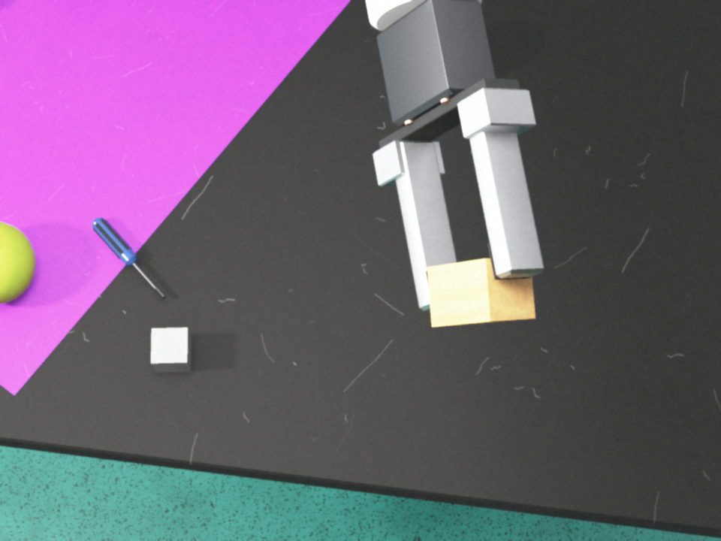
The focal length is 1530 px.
distance from the block at (x=477, y=295) to the screwdriver at (x=120, y=248) is roughly 18.7 inches
Between the point at (x=380, y=128) and the block at (x=477, y=295), the lens is nearest to the block at (x=477, y=295).
Measured from the camera, the cube at (x=171, y=349) is 45.3 inches away.
Along the camera's viewing axis, the screwdriver at (x=120, y=248) is 46.9 inches out.
Checking the point at (x=474, y=50) against the point at (x=152, y=349), the one with less depth is the point at (x=474, y=50).
The cube at (x=171, y=349) lies at a distance from the point at (x=50, y=199) of about 6.7 inches.
The estimated depth of the point at (x=50, y=199) from the camera is 47.9 inches.
Measured in 3D, the distance from the point at (x=7, y=224) to the point at (x=152, y=349) is 5.8 inches.
